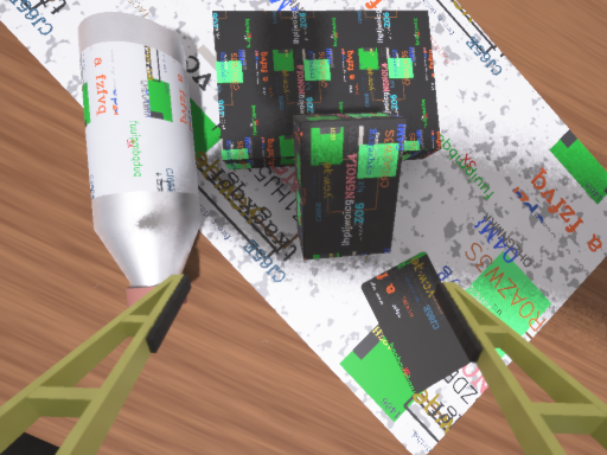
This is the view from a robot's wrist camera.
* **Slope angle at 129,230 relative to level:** 25°
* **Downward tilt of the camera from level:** 84°
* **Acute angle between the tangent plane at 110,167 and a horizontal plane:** 13°
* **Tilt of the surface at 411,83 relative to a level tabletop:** 0°
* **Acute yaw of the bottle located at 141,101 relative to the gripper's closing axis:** 82°
